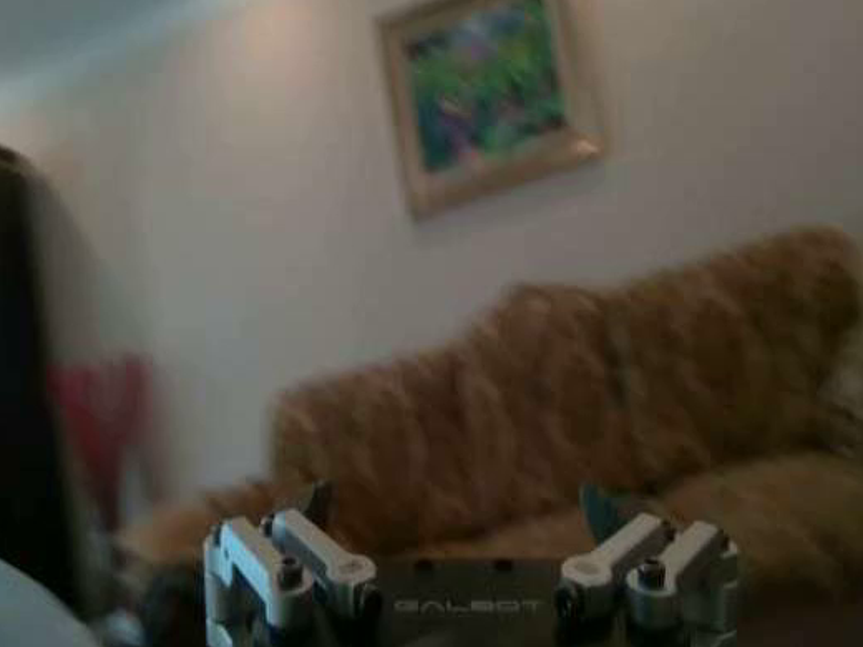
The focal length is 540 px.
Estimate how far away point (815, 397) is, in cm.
157.3
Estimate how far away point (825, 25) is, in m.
1.931
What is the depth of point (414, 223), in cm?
221.0
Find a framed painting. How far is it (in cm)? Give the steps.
Position in the image: (493, 113)
Opposite edges: (392, 103), (577, 64)
Size in pixels = sqrt((577 - 392)^2 + (103 - 64)^2) = 189 px
Actual size: about 74.4 cm
Depth = focal length * actual size / size in pixels = 540 * 74.4 / 189 = 212.6 cm
